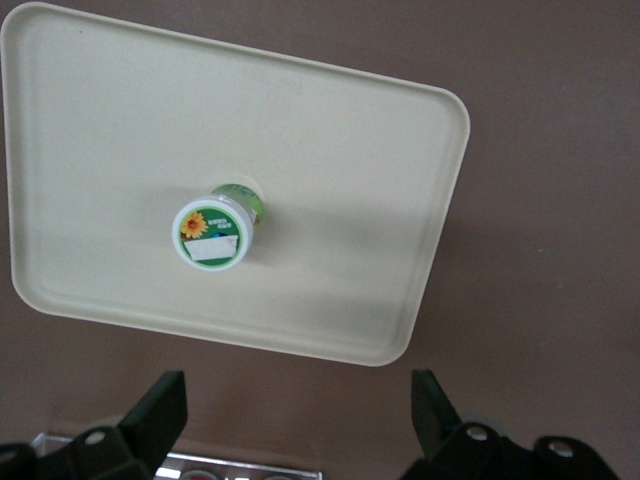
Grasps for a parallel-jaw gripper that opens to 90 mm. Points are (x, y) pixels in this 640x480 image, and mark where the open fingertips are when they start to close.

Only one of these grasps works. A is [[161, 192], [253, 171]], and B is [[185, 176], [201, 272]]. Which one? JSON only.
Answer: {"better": "B", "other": "slips"}

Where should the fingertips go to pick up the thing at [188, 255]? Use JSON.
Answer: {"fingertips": [[182, 190], [257, 256]]}

